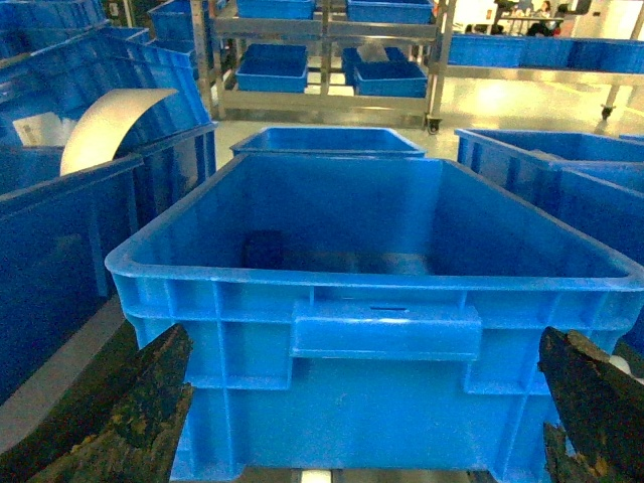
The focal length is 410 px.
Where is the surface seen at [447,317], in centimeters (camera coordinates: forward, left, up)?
(21.7, -6.1, -3.6)

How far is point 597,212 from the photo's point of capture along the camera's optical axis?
0.51m

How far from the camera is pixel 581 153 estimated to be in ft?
3.39

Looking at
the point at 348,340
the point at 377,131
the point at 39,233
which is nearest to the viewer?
the point at 348,340

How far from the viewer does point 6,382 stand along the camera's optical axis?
351 millimetres

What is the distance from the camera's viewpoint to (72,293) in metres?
0.45

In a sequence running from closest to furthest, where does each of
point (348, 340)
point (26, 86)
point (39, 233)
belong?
point (348, 340)
point (39, 233)
point (26, 86)

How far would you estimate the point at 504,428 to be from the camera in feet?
0.88

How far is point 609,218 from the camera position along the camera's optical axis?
0.48 metres

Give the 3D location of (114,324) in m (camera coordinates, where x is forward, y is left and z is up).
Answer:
(0.429, 0.231, -0.080)

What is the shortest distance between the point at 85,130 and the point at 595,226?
68.2 cm

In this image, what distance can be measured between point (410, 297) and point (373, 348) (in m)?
0.03

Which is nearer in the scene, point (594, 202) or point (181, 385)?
point (181, 385)

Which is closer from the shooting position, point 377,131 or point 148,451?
point 148,451

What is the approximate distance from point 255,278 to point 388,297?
0.07m

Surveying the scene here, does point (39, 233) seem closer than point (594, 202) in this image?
Yes

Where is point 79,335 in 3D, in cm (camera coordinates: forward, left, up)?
(41.0, 25.7, -8.8)

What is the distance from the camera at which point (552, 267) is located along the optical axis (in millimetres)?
325

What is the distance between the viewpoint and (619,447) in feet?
0.24

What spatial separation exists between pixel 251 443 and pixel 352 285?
14.2 cm

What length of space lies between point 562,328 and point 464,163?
0.81 m

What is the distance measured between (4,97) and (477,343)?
2.423 feet

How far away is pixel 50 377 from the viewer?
1.159 ft
